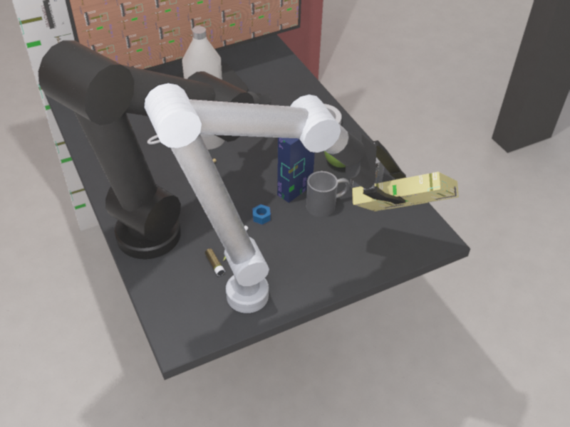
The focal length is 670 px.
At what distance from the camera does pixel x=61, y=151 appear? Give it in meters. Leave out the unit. 2.05
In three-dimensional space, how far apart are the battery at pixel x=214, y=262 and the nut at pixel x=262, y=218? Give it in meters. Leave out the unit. 0.16
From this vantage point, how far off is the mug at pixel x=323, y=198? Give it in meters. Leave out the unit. 1.49
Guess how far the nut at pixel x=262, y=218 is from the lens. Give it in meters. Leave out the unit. 1.50
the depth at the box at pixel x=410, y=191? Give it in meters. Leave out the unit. 1.29
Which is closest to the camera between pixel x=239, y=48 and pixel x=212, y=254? pixel x=212, y=254
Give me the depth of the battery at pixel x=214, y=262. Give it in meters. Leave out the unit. 1.41
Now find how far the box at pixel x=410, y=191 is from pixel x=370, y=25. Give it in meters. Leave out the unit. 2.16
